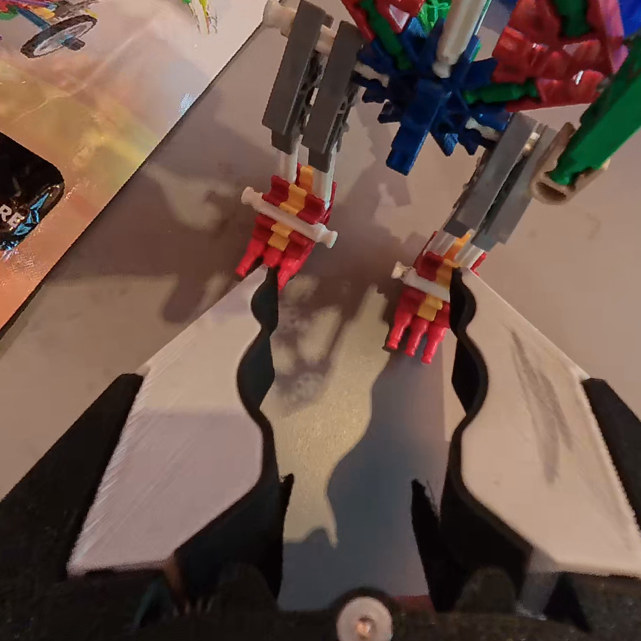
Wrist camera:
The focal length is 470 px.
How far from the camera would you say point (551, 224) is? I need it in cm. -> 18.3
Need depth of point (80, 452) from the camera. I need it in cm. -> 8.0
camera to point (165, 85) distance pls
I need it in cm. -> 17.8
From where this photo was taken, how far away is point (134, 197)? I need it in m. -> 0.173
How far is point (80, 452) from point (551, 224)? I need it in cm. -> 17.8
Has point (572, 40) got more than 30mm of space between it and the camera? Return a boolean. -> true
